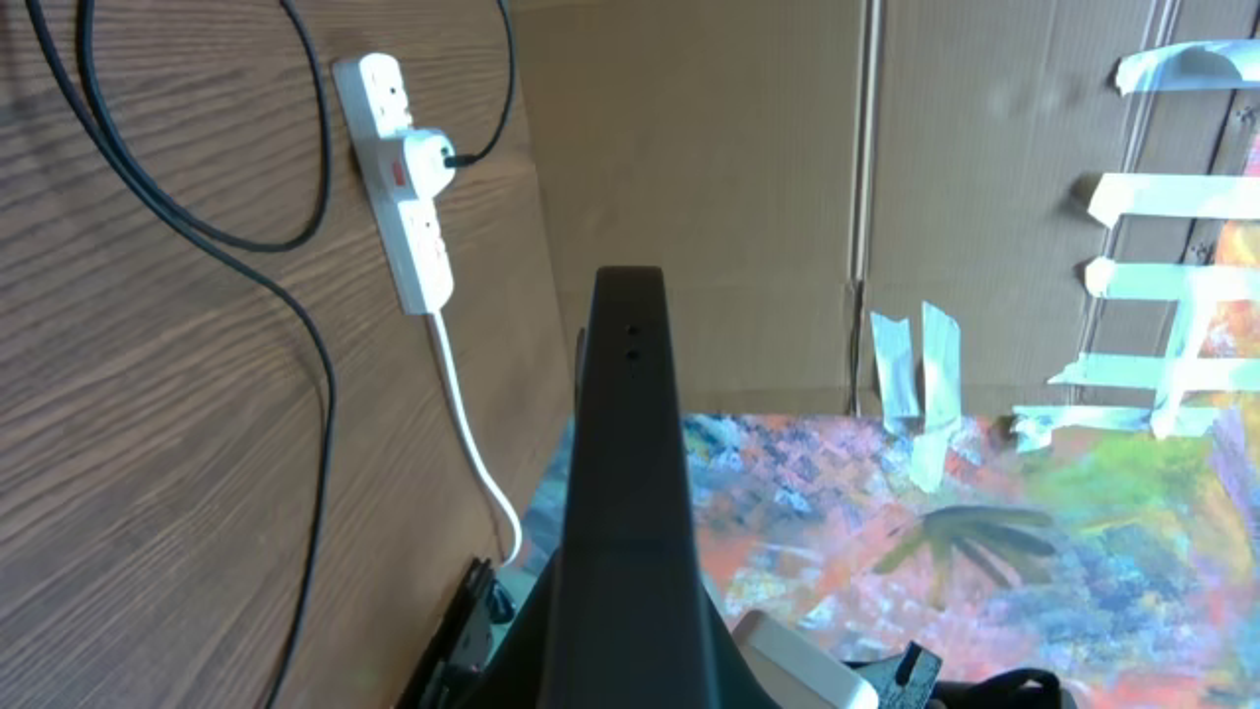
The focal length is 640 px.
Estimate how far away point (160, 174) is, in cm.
33.2
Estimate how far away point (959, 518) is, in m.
1.053
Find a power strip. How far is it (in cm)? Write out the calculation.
Pixel: (400, 150)
Opposite edges: (374, 53), (448, 296)
Size in pixels = sqrt((448 - 374)**2 + (296 - 53)**2) = 254 px
Real size ~ 20.2 cm
Distance from the camera = focal length * real size / size in pixels = 640 * 20.2 / 254 = 50.9 cm
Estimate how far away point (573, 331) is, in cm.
101.1
